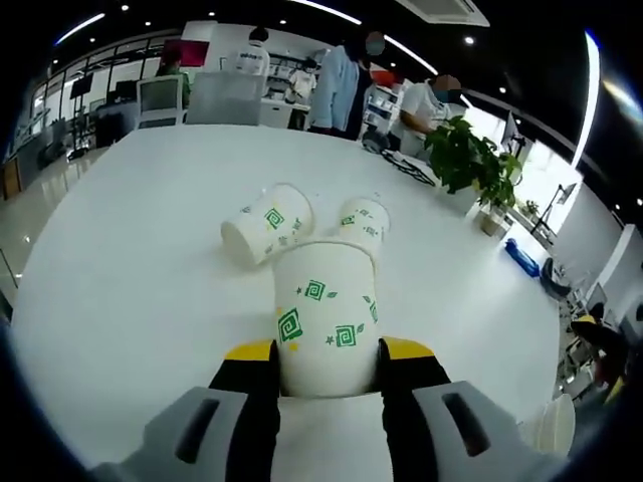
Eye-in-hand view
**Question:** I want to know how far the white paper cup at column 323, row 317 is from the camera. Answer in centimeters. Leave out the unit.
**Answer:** 9.3

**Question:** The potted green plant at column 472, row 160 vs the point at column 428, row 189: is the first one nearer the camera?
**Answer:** Yes.

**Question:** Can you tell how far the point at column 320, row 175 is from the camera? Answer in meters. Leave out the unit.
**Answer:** 0.470

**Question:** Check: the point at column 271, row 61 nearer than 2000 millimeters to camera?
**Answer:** No.

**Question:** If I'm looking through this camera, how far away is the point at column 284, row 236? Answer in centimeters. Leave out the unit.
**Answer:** 20.2

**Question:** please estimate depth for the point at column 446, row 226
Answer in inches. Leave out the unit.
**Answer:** 18.6

